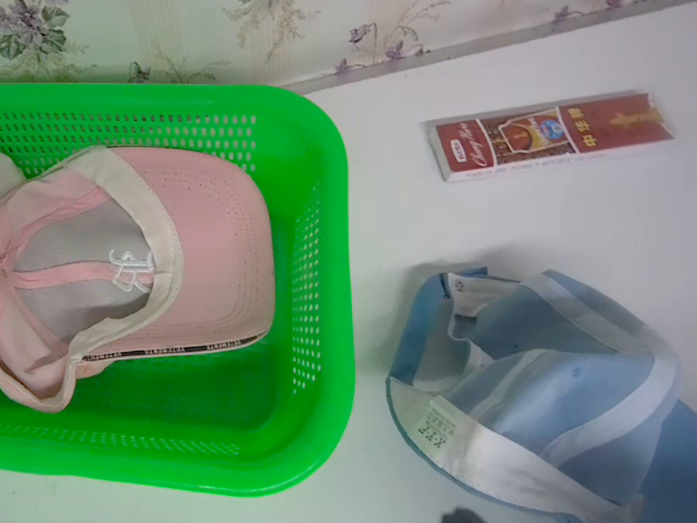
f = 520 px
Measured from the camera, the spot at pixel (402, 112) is 51.9 centimeters away.
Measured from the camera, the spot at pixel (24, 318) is 34.2 centimeters away.
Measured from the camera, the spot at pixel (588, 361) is 31.6 centimeters away.
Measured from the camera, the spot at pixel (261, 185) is 44.0 centimeters away.
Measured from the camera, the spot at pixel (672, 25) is 59.8 centimeters away.
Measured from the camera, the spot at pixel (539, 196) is 50.1 centimeters away.
